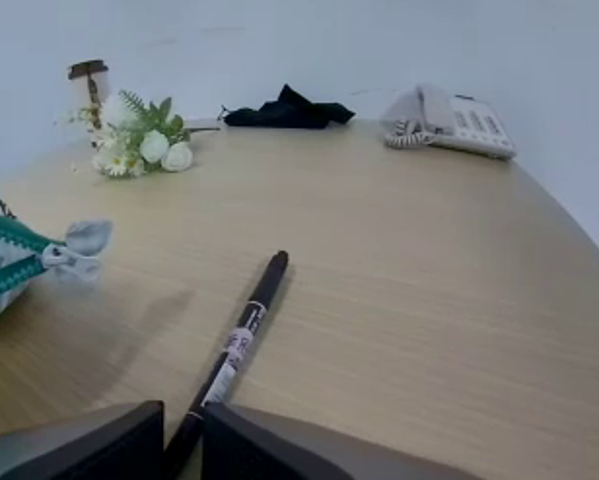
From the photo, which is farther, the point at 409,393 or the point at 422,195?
the point at 422,195

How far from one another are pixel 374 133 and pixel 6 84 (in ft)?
4.671

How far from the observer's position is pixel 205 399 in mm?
116

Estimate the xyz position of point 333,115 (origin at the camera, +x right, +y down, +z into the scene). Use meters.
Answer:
(0.078, -0.251, 0.613)

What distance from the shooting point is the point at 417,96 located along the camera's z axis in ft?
1.979

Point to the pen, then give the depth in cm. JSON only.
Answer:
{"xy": [240, 333], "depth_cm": 13.6}

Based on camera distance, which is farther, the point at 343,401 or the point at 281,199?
the point at 281,199

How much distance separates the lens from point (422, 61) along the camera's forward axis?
24.18 inches

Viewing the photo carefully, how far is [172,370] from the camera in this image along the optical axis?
4.79 inches

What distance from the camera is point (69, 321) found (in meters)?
0.133

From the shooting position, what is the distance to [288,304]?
171 millimetres

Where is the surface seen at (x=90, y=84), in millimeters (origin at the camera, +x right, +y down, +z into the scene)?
(-401, -344, 471)

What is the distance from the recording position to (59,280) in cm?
16.4

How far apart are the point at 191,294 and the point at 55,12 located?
1152mm

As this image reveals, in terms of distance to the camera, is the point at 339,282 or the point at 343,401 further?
the point at 339,282

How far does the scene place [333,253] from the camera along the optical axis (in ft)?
0.722

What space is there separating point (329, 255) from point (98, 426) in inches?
7.02

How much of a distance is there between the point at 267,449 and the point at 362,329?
10.0 centimetres
